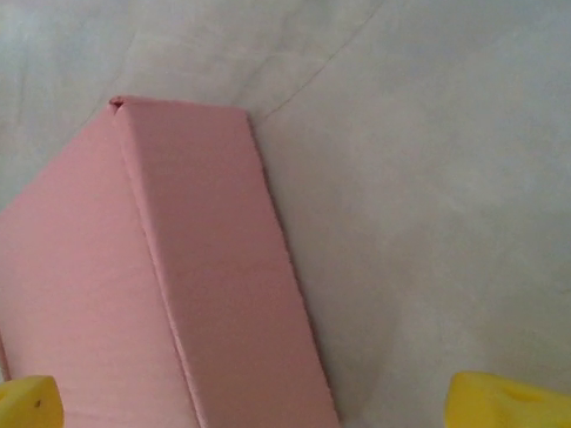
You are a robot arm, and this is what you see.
Q1. how much further forward from the fingertips to the paper box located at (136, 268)
(Unit: mm)
A1. 26

Q2. How far left or right should I steer the arm to line up with the paper box in mm? Use signs: + is right.
A2. -27

Q3. How far above or below the gripper's pointing line is the paper box in the wrist camera image in mm? Use signs: + is up.
A3. 15

